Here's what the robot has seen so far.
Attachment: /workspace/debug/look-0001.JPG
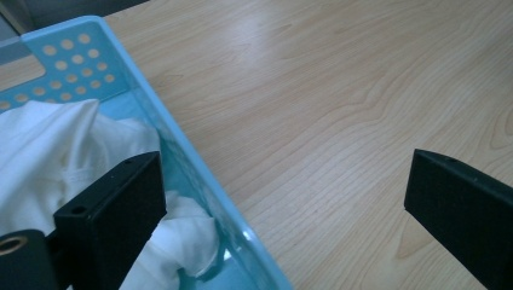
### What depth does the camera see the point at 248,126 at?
10.6 inches

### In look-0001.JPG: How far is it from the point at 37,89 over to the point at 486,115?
17.7 inches

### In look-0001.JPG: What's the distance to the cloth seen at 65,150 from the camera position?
5.3 inches

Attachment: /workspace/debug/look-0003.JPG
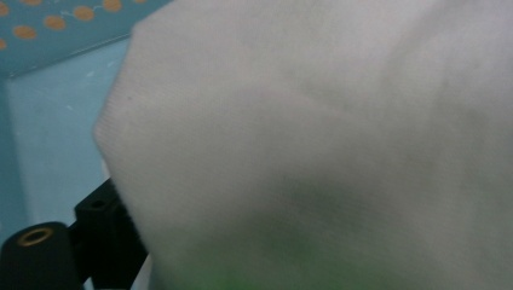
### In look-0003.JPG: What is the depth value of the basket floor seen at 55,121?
5.6 inches

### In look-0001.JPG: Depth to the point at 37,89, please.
9.7 inches

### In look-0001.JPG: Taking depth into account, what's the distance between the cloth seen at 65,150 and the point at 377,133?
10.0 inches

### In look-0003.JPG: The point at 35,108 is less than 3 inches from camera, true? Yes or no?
no

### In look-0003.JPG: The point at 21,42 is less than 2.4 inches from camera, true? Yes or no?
no

